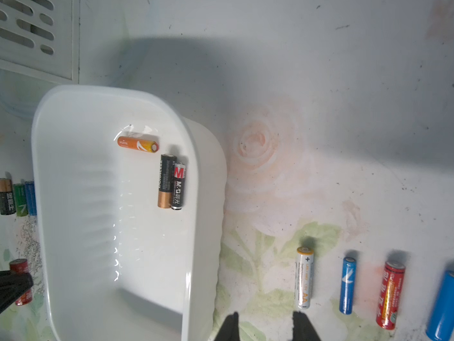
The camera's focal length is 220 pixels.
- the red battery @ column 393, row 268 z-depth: 6.3 inches.
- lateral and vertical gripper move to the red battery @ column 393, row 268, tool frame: Right by 3.8 inches, down by 1.0 inches.
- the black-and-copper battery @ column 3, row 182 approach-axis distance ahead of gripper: 8.8 inches.
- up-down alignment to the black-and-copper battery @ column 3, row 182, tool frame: Down by 1.3 inches.
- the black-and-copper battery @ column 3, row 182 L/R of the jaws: Left.
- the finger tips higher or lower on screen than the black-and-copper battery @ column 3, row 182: Lower.
